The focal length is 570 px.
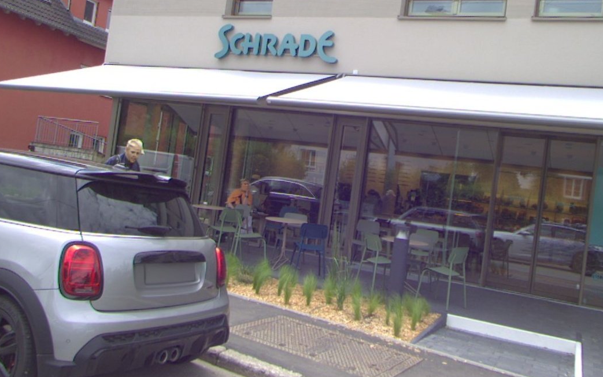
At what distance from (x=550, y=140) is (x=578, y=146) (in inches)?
17.9

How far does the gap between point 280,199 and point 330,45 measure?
3.23 meters

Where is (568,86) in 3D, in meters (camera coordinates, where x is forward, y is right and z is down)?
(8.88, 4.27, -1.57)

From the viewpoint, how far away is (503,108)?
7.47 m

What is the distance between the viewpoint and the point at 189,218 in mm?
4270

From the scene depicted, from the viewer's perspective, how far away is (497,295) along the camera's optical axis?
29.2ft

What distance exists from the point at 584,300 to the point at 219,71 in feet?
24.9

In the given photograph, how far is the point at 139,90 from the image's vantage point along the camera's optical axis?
9.30m

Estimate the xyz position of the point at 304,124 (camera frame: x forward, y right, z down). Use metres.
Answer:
(13.89, 0.10, -1.51)

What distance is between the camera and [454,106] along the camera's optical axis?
752cm

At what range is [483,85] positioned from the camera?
9.34m

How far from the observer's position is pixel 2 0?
2036 cm

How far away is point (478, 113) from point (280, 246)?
495 centimetres

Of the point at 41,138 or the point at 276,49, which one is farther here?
the point at 41,138

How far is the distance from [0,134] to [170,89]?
15016 mm

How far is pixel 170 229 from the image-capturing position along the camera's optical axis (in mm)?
3815

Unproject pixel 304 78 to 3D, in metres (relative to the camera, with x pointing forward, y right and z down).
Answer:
(10.41, 0.07, -1.95)

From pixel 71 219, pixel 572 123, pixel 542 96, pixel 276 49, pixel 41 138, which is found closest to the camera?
pixel 71 219

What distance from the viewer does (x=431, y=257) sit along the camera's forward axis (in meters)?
9.26

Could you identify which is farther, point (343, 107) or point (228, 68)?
point (228, 68)

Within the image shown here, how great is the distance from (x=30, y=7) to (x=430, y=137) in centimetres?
1680

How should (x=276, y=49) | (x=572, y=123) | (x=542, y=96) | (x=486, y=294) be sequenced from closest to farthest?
(x=572, y=123) → (x=542, y=96) → (x=486, y=294) → (x=276, y=49)

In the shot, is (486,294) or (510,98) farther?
(486,294)
